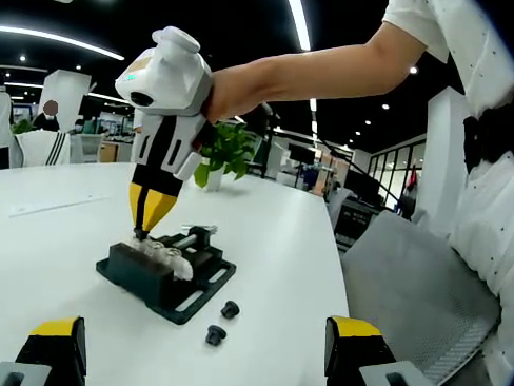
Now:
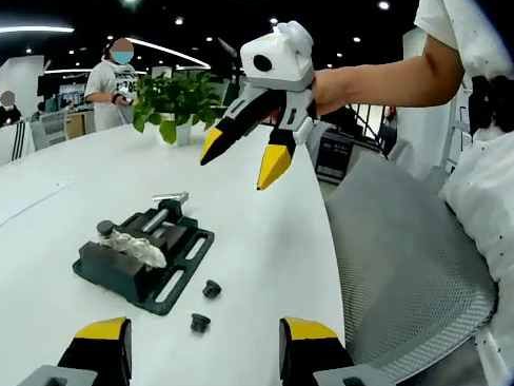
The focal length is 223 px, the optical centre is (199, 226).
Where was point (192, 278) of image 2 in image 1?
[211, 299]
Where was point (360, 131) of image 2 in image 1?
[380, 201]
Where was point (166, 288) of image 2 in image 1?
[186, 302]
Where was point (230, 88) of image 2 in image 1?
[262, 145]
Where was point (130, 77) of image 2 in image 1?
hidden
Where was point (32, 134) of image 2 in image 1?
[69, 147]
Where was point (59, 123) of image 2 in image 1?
[94, 147]
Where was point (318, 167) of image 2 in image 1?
[336, 233]
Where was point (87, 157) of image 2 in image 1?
[120, 182]
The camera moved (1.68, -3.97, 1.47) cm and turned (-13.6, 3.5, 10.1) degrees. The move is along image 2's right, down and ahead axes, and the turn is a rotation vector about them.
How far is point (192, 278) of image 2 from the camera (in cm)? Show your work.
Same point in image 1: (211, 299)
Lens distortion: small
Corrected for the turn = (211, 299) rotated by (13.6, -3.5, -10.1) degrees = (205, 242)
Disparity in y = 242 - 278 = -36 px
Pixels from centre = 242 - 226 = 16 px
Depth = (focal length × move down - pixels from centre × move ahead) / disparity = (223 × (-3.97) - 16 × 1.47) / (-36) = (-885.31 - 23.52) / (-36) = -908.83 / (-36) = 25.2 cm
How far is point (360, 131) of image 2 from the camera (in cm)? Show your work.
Same point in image 1: (380, 201)
Lens distortion: too large to triangulate
Estimated depth ≈ 242.3 cm
